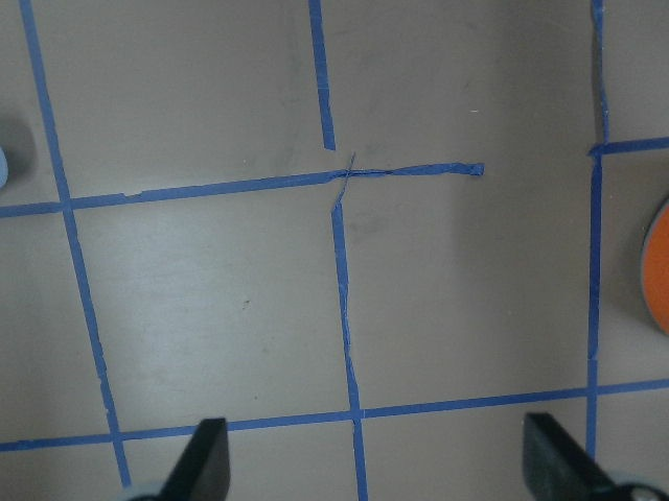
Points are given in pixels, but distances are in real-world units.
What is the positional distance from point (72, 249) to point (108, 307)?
62mm

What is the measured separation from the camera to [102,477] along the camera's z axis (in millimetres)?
484

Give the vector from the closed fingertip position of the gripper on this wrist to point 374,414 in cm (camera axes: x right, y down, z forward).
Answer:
(2.6, 10.1, 31.2)

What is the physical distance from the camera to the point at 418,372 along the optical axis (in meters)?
0.465

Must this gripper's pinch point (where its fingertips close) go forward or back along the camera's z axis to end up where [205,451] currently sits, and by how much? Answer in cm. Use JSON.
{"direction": "back", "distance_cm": 3.6}

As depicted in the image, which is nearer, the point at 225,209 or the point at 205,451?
the point at 205,451

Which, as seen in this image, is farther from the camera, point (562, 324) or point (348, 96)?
point (562, 324)

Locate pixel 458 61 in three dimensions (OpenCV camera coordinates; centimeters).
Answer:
(10.5, -16.5, 41.7)

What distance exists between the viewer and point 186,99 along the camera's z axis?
1.388 feet

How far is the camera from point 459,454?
1.573ft

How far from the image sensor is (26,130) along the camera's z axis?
0.428 meters

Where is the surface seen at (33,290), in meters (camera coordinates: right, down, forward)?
(-0.283, 0.036, 0.452)

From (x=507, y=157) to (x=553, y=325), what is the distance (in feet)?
0.539

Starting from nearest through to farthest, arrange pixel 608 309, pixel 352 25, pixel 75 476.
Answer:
pixel 352 25 → pixel 608 309 → pixel 75 476

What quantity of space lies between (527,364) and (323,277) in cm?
21.3

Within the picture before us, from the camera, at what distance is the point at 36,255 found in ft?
1.466

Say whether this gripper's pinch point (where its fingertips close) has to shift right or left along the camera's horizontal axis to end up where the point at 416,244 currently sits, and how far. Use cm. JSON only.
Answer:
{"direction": "right", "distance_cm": 6.1}

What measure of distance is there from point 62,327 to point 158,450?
15.2 centimetres

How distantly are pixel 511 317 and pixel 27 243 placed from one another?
45.4 cm

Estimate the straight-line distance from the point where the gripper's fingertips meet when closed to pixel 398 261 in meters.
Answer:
0.294

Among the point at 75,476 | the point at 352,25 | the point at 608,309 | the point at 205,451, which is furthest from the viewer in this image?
the point at 75,476

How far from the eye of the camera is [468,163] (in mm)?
432

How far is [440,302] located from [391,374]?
0.276ft

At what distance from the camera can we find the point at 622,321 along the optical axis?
0.456 meters

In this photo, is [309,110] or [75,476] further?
[75,476]

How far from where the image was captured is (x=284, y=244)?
0.444 metres

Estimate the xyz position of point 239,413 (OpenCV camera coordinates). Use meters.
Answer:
(-0.093, 0.157, 0.472)
